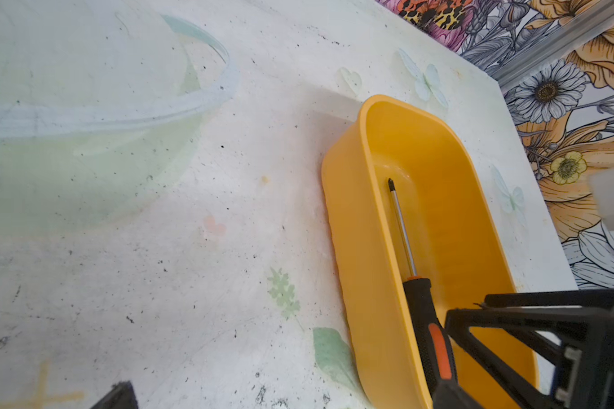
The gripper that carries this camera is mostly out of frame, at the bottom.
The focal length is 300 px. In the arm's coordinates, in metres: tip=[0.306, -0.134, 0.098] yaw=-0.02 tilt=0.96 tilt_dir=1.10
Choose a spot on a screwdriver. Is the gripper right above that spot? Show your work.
Screwdriver: at (434, 343)
Spot straight below the gripper: (199, 379)
Gap right in the image ≈ 0.186 m
Gap up in the image ≈ 0.020 m
Image right, in the arm's axes = (cos(yaw), sin(yaw)) = (cos(-0.02), sin(-0.02)) = (1.000, -0.020)
Image up, in the arm's axes = (-sin(yaw), cos(yaw)) = (0.020, 1.000)
Move = gap right × image right + gap up × image up = 0.186 × (1.000, -0.020) + 0.020 × (0.020, 1.000) = (0.186, 0.016) m
Target = tip + move = (0.306, -0.134) + (0.186, 0.016) = (0.492, -0.118) m
Length of the move = √(0.186² + 0.016²) = 0.187 m
Lined up (within 0.02 m)? 0.187 ≥ 0.02, so no
